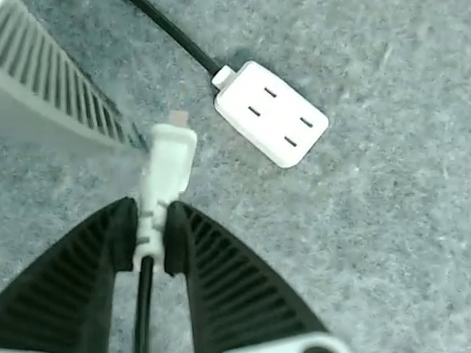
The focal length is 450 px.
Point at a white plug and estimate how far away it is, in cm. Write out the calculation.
Position in the image: (258, 103)
Opposite edges: (219, 71), (311, 148)
Apparent size = sqrt((311 - 219)^2 + (148 - 71)^2) = 120 px
Real size: about 5.8 cm
Distance = focal length * real size / apparent size = 450 * 5.8 / 120 = 21.8 cm
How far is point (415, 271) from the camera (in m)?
0.225
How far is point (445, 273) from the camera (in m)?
0.226
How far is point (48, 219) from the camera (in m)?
0.219
